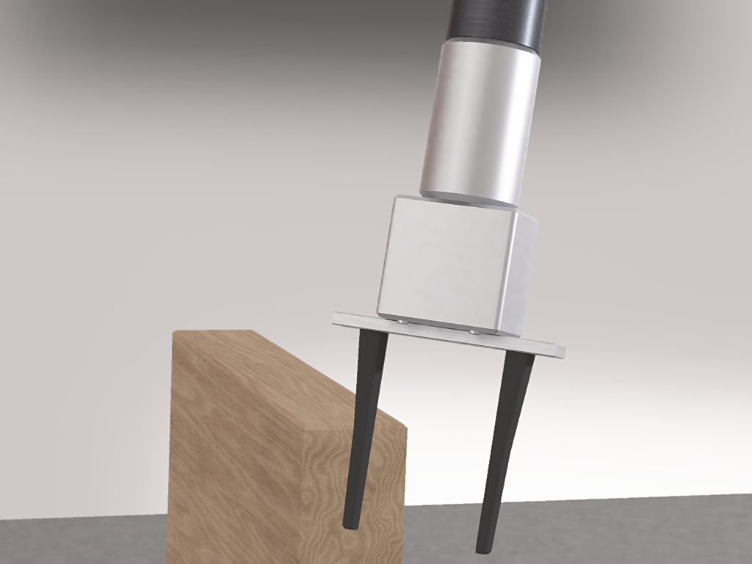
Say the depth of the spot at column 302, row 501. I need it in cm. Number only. 198.5
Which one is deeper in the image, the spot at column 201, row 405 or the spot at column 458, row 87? spot at column 201, row 405
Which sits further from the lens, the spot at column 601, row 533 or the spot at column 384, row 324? spot at column 601, row 533
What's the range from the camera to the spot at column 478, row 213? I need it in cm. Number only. 87.7
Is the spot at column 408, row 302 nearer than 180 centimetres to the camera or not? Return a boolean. true
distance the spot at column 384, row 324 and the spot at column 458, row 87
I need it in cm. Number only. 11.2
